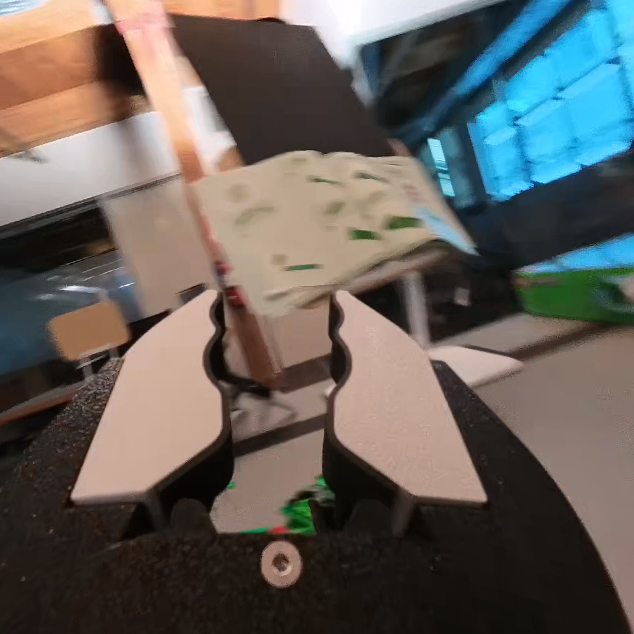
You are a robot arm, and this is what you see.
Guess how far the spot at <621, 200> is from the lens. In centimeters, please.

337.9 cm

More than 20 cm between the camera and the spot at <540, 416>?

yes

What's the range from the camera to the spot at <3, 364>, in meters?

3.537 m

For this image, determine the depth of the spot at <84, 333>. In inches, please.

64.2 in

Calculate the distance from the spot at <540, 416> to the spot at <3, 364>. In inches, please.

193.4 in

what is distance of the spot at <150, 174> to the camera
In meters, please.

3.602 m

